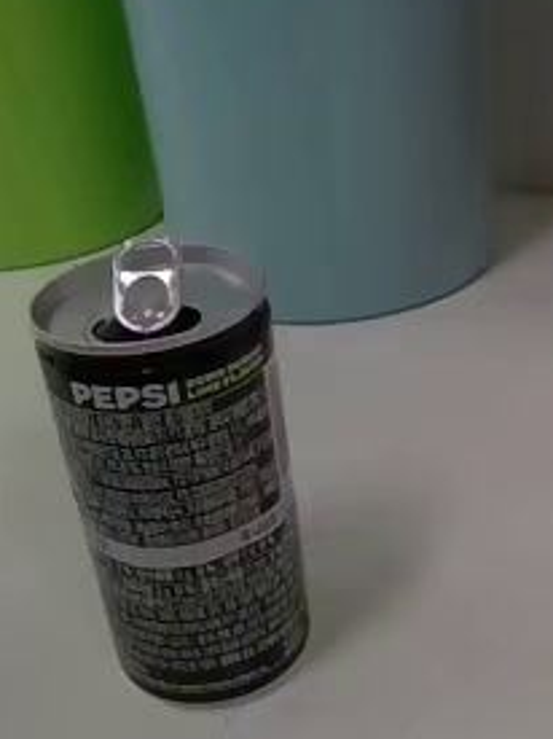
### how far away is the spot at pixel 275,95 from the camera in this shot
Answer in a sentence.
The camera is 40.1cm from the spot at pixel 275,95.

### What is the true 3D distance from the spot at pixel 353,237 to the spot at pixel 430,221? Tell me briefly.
3.4cm

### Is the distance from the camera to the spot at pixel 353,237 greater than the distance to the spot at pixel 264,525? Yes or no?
Yes

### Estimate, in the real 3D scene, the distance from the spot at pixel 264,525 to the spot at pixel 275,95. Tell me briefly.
Somewhere around 21.0cm.

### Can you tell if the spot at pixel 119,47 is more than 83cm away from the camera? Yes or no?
No

